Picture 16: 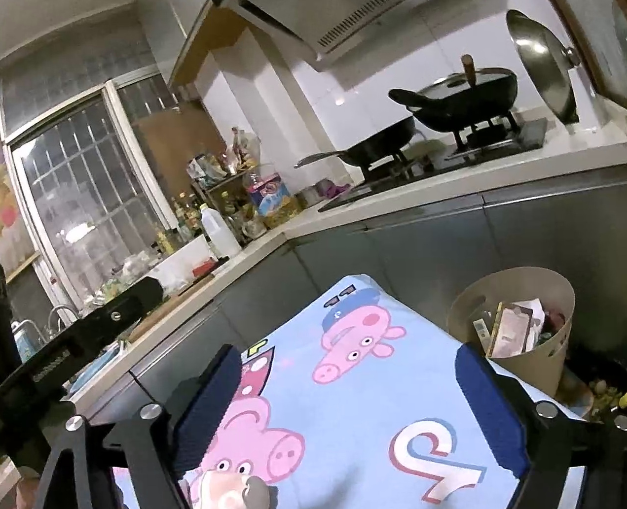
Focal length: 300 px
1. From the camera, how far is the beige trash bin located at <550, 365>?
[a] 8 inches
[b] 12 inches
[b] 12 inches
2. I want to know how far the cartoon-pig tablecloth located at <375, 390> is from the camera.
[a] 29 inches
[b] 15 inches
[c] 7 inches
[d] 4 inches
[b] 15 inches
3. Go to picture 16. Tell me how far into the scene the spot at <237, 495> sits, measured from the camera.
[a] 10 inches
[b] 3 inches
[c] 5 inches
[a] 10 inches
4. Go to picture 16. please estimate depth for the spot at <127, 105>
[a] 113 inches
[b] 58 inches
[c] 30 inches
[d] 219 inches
[b] 58 inches
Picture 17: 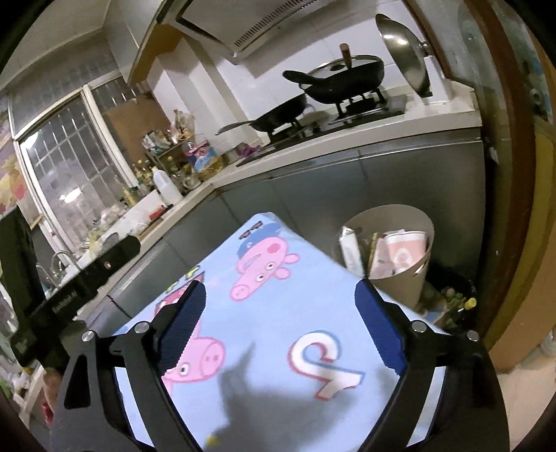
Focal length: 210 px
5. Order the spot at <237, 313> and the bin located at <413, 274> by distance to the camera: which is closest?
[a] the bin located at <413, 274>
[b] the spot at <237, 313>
[a] the bin located at <413, 274>
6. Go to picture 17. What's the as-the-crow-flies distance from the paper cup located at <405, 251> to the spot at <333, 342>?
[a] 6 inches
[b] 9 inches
[b] 9 inches
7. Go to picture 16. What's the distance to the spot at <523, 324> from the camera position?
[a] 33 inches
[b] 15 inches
[b] 15 inches
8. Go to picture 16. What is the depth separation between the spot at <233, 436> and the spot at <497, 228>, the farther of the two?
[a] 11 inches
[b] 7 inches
[b] 7 inches
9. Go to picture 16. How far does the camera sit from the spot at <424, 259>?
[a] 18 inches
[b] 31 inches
[b] 31 inches
